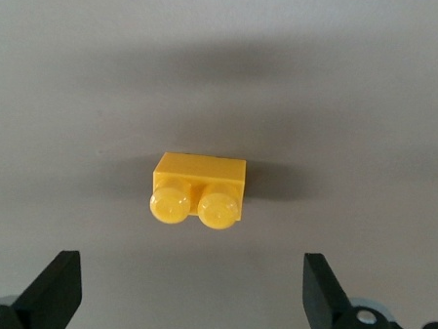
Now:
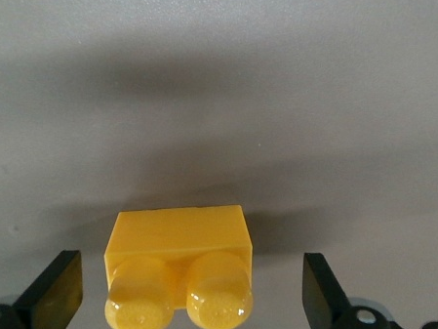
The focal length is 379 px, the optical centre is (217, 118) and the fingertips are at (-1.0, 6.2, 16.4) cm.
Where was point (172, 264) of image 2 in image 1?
[193, 187]
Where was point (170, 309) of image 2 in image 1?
[187, 209]
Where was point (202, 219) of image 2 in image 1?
[217, 163]
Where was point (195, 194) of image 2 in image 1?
[217, 148]
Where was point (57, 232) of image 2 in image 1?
[125, 158]
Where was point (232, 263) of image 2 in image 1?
[230, 190]
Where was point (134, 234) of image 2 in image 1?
[172, 164]
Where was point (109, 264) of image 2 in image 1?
[155, 177]
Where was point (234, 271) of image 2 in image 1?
[231, 195]
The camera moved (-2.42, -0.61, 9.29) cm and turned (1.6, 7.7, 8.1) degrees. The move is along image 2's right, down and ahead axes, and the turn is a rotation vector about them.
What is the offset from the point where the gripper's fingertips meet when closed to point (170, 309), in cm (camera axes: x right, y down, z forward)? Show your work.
Same point in image 1: (187, 209)
Lens distortion: small
Corrected for the turn = (187, 209) rotated by (-1.6, -7.7, -8.1) degrees = (149, 229)
Disparity in y = 229 − 309 = -80 px
Pixels from centre = 229 − 118 = 111 px
Depth = (focal length × move down − pixels from centre × move ahead) / disparity = (379 × (-0.61) − 111 × 9.29) / (-80) = (-231.19 − 1031.19) / (-80) = -1262.38 / (-80) = 15.8 cm
Right of the camera = (x − centre x) × depth / focal length = (170 − 217) × 15.8 / 379 = -2.0 cm
Down from the camera = (y − centre y) × depth / focal length = (309 − 118) × 15.8 / 379 = 8.0 cm
From the fingertips = (right, down, depth) − fingertips = (-2.0, 8.0, 15.8) − (-1.0, 6.2, 16.4) = (-1.0, 1.8, -0.6) cm
Would closing now pinch that exact spot? maybe
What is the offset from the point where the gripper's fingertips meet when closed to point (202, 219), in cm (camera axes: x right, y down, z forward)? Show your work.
Same point in image 1: (217, 163)
Lens distortion: small
Corrected for the turn = (217, 163) rotated by (-1.6, -7.7, -8.1) degrees = (173, 177)
Disparity in y = 177 − 219 = -42 px
Pixels from centre = 177 − 118 = 59 px
Depth = (focal length × move down − pixels from centre × move ahead) / disparity = (379 × (-0.61) − 59 × 9.29) / (-42) = (-231.19 − 548.11) / (-42) = -779.3 / (-42) = 18.6 cm
Right of the camera = (x − centre x) × depth / focal length = (202 − 217) × 18.6 / 379 = -0.7 cm
Down from the camera = (y − centre y) × depth / focal length = (219 − 118) × 18.6 / 379 = 5.0 cm
From the fingertips = (right, down, depth) − fingertips = (-0.7, 5.0, 18.6) − (-1.0, 6.2, 16.4) = (0.3, -1.2, 2.2) cm
Would closing now pinch that exact spot? no
